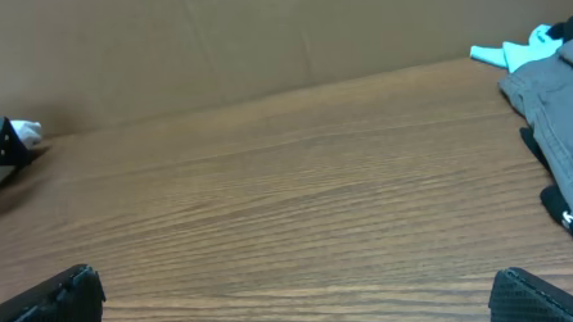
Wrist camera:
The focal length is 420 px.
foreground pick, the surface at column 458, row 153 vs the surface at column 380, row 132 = surface at column 458, row 153
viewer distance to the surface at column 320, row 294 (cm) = 31.3
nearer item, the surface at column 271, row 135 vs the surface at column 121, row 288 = surface at column 121, row 288
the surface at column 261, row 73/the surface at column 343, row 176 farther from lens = surface at column 261, row 73
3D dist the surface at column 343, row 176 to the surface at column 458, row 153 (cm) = 11.3
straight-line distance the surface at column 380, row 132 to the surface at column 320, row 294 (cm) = 22.1
